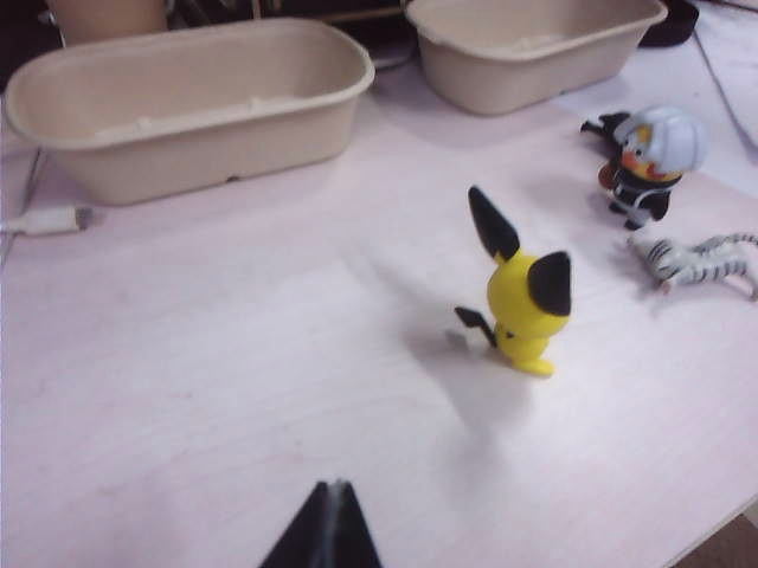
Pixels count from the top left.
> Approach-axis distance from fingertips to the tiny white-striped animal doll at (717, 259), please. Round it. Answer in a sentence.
Along the gripper's pointing direction, the tiny white-striped animal doll at (717, 259) lies ahead of the fingertips by 0.16 meters.
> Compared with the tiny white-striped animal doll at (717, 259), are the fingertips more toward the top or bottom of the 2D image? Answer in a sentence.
The fingertips are nearer the bottom of the 2D image than the tiny white-striped animal doll at (717, 259).
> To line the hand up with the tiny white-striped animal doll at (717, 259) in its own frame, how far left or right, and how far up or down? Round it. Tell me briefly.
Go 0.16 meters to the right and 0.03 meters down.
